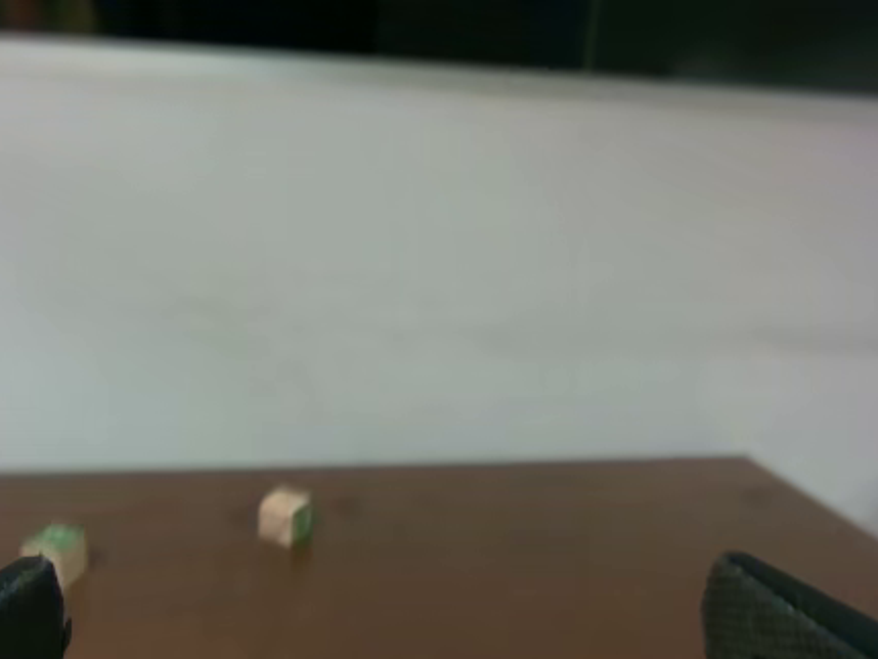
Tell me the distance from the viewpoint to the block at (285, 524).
20.4 in, roughly.
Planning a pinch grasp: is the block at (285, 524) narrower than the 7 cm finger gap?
Yep
